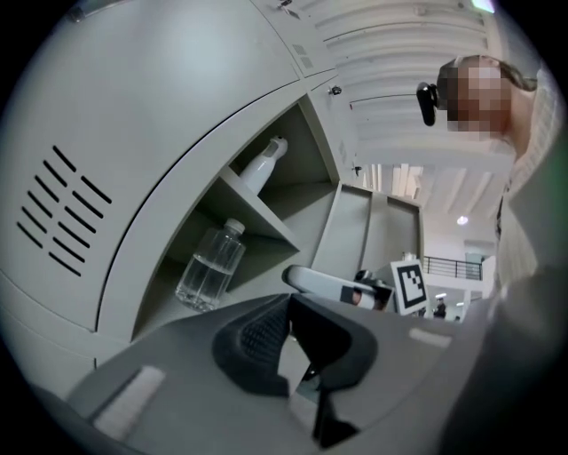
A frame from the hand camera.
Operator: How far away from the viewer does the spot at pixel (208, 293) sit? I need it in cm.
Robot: 20.6cm
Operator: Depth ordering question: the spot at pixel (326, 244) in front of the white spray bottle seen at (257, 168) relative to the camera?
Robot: No
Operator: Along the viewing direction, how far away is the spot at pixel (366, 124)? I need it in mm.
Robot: 1137mm
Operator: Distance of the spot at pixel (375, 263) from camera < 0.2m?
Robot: No
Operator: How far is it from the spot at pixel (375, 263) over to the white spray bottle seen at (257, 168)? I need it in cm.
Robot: 31.8cm
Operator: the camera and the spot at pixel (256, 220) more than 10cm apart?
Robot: Yes
